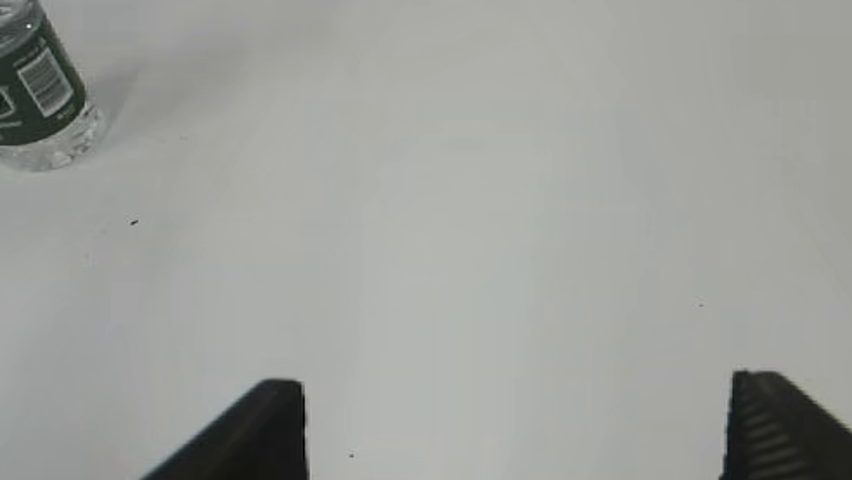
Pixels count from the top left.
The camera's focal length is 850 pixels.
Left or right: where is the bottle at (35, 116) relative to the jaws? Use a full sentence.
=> Compared with the jaws, the bottle at (35, 116) is off to the left.
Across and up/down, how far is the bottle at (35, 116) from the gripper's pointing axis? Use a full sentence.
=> To line the gripper up with the bottle at (35, 116) in its own frame, it should move 23.8 cm left and 3.8 cm down.
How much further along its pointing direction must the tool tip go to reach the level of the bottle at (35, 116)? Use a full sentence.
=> The axial distance from the jaws to the bottle at (35, 116) is 32.8 cm.
